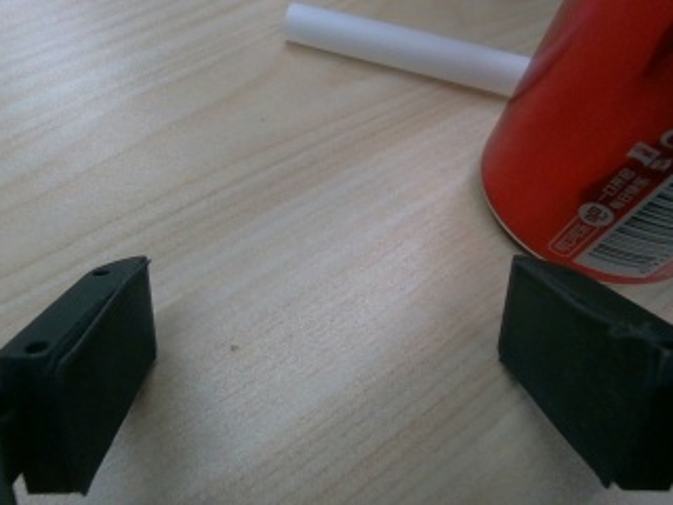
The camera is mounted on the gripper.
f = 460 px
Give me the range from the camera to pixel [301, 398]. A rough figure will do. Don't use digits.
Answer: ten centimetres
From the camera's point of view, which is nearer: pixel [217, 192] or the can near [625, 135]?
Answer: the can near [625, 135]
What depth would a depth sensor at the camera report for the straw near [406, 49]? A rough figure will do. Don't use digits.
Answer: fourteen centimetres
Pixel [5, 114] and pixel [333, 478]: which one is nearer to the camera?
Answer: pixel [333, 478]
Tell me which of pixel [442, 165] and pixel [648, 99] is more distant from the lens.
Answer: pixel [442, 165]
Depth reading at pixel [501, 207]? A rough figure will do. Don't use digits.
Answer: twelve centimetres
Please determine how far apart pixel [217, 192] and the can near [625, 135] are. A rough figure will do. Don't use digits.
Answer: nine centimetres
